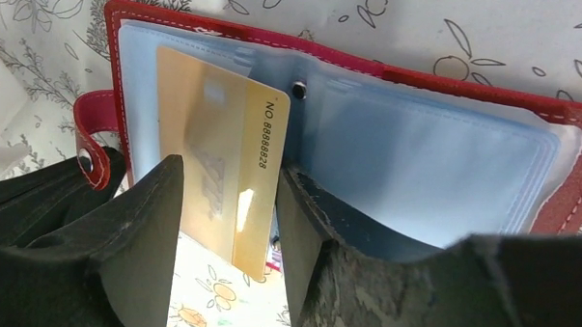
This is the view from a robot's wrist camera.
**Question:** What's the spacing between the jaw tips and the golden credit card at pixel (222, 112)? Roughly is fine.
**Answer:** 2 centimeters

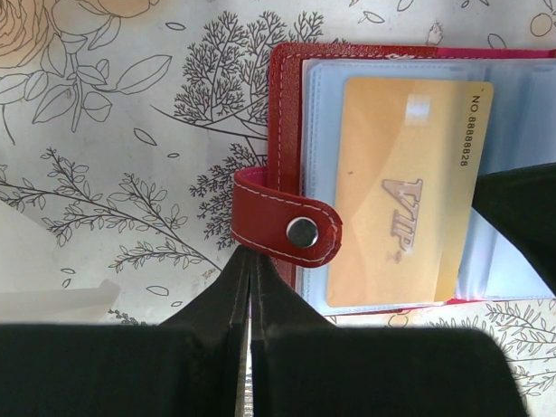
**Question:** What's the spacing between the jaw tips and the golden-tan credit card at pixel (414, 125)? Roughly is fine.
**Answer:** 7 centimeters

